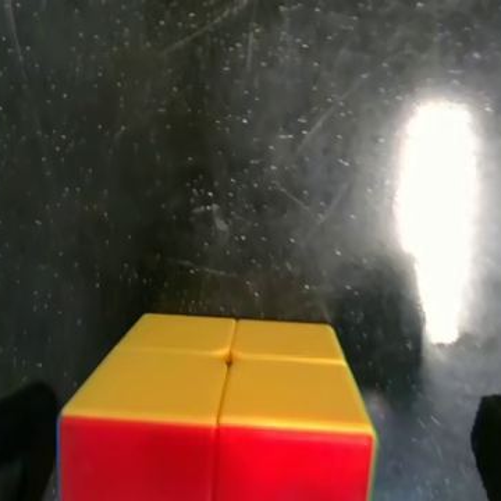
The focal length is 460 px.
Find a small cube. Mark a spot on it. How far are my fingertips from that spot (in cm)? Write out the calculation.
Where the fingertips would meet: pixel (274, 395), depth ≈ 9.9 cm
Small cube: pixel (138, 419), depth ≈ 7.1 cm
Forward = object depth - fingertip depth = 7.1 - 9.9 = -2.8 cm
Right of the fingertips ≈ -2.1 cm
Down from the fingertips ≈ -0.5 cm
Straight-line distance = √(forward² + right² + down²) = √((-2.8)² + (-2.1)² + (-0.5)²) = 3.5 cm
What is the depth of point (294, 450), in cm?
7.1
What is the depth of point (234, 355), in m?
0.095
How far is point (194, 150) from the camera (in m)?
0.111
